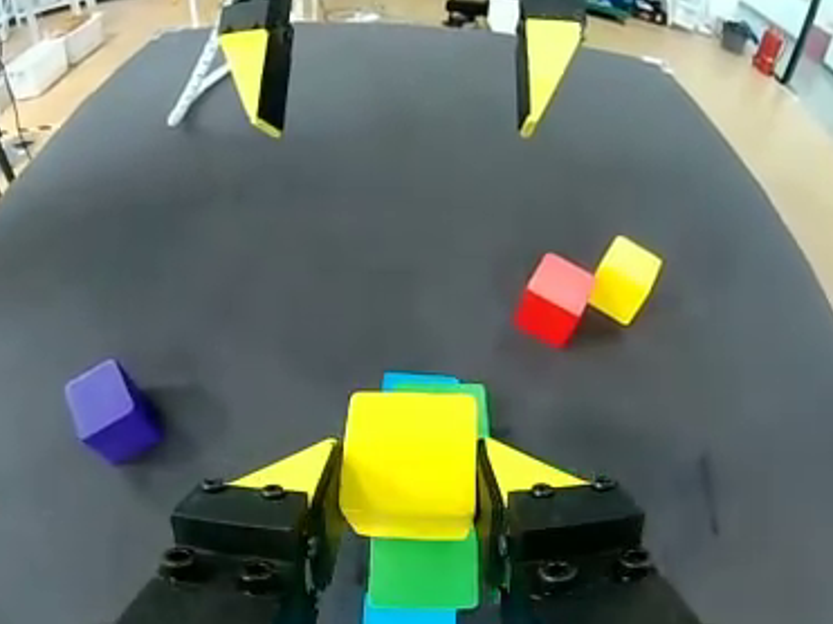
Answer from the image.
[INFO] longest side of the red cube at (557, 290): 4.2 centimetres
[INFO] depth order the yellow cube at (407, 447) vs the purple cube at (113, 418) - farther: the purple cube
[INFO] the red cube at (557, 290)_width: 2.9 centimetres
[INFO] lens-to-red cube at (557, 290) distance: 22.3 centimetres
